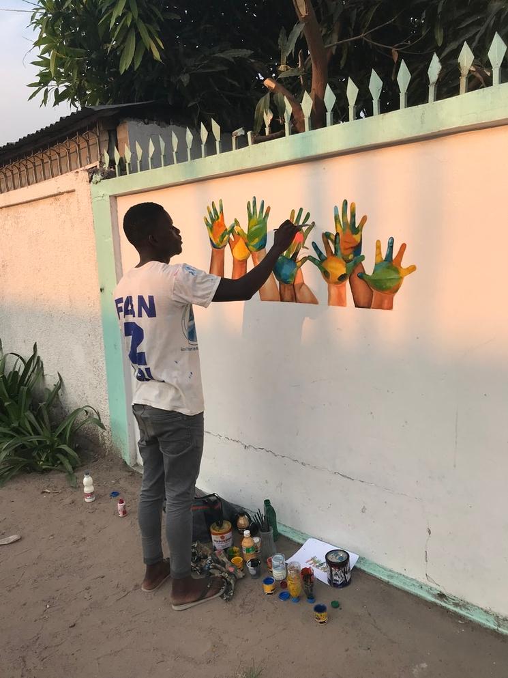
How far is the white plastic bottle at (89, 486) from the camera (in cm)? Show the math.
Opposite edges: (86, 473), (89, 502)
True size ~ 19.8 cm
Size in the image = sqrt((89 - 86)**2 + (502 - 473)**2) = 29 px
Focal length ~ 510 px
Depth = focal length * true size / size in the image = 510 * 19.8 / 29 = 348.2 cm
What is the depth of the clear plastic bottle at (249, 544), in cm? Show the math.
Opposite edges: (244, 530), (250, 559)
True size ~ 15.2 cm
Size in the image = sqrt((250 - 244)**2 + (559 - 530)**2) = 30 px
Depth = focal length * true size / size in the image = 510 * 15.2 / 30 = 258.4 cm
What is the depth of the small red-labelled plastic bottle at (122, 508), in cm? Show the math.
Opposite edges: (120, 497), (122, 517)
True size ~ 13.1 cm
Size in the image = sqrt((122 - 120)**2 + (517 - 497)**2) = 20 px
Depth = focal length * true size / size in the image = 510 * 13.1 / 20 = 334.1 cm
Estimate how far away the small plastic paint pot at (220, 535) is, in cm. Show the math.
Opposite edges: (223, 520), (223, 550)
True size ~ 16.0 cm
Size in the image = 550 - 520 = 30 px
Depth = focal length * true size / size in the image = 510 * 16.0 / 30 = 272.0 cm
